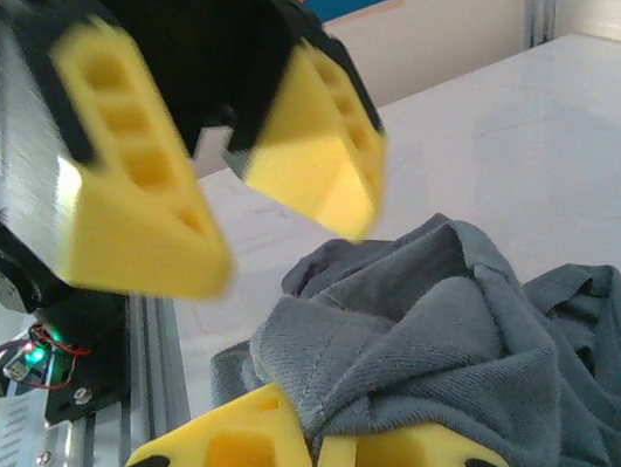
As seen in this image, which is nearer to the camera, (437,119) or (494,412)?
(494,412)

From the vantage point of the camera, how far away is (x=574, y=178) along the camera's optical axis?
0.451 m

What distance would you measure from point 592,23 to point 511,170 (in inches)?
15.53

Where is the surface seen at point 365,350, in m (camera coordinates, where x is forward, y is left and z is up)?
(0.076, -0.009, -0.019)

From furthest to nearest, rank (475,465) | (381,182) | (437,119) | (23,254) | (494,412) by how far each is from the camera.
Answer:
(437,119) → (23,254) → (381,182) → (494,412) → (475,465)

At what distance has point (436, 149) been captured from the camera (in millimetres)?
561

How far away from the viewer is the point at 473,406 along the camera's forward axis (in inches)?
3.19

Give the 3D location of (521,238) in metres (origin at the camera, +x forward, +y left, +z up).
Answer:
(0.404, -0.186, -0.004)

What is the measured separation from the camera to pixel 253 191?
0.596 meters

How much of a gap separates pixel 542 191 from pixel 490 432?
1.381ft

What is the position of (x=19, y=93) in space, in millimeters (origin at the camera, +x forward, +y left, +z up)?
(94, 60, 29)

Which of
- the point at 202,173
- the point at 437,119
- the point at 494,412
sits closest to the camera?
the point at 494,412

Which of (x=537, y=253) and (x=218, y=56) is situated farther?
(x=537, y=253)

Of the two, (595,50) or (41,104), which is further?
(595,50)

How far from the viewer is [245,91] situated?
170 mm

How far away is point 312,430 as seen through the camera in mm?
70

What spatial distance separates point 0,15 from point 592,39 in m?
0.826

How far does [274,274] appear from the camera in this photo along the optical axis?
45.1 cm

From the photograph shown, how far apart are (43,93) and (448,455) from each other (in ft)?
0.314

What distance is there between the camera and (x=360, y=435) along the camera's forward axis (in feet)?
0.231

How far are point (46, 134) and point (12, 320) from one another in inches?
20.10

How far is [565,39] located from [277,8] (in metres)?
0.752

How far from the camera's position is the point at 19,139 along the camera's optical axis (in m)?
0.100
